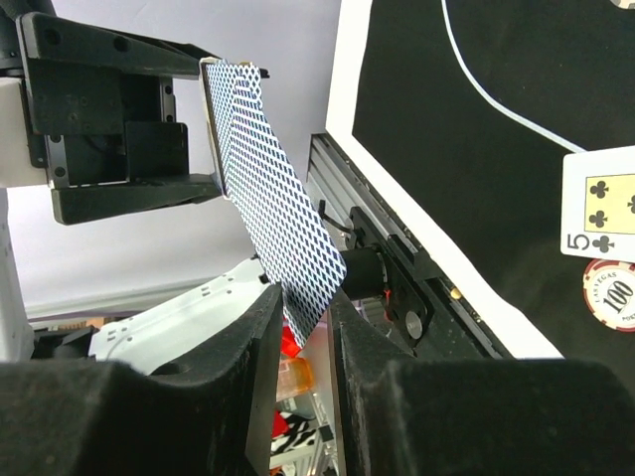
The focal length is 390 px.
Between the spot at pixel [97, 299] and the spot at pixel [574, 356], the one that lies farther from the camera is the spot at pixel [97, 299].
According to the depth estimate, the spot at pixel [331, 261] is 131mm from the camera.
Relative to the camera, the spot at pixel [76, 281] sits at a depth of 689mm.
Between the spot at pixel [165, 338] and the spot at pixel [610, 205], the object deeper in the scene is the spot at pixel [165, 338].
